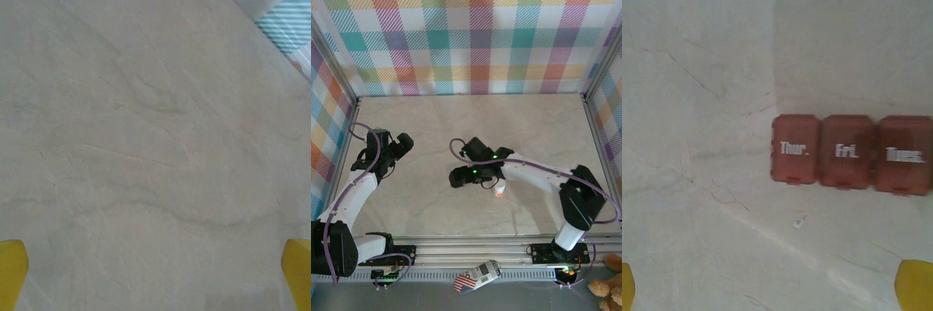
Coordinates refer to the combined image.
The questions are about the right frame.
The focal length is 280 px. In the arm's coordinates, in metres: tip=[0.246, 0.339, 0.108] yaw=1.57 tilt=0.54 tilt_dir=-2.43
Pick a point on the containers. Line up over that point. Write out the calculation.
Containers: at (861, 153)
Spot straight below the gripper: (816, 217)
Error right in the picture ~ 0.028 m
Error up in the picture ~ 0.041 m
Picture right, in the arm's axes = (cos(yaw), sin(yaw)) = (cos(1.57), sin(1.57)) = (0.001, 1.000)
Picture up, in the arm's axes = (-sin(yaw), cos(yaw)) = (-1.000, 0.001)
Move = error right * picture right + error up * picture up = 0.028 * (0.001, 1.000) + 0.041 * (-1.000, 0.001) = (-0.041, 0.028) m
Goal = tip + move = (0.246, 0.339) + (-0.041, 0.028) = (0.205, 0.367) m
Length of the move = sqrt((-0.041)**2 + 0.028**2) = 0.050 m
Lined up to begin with (within 0.02 m)? 0.050 >= 0.02, so no
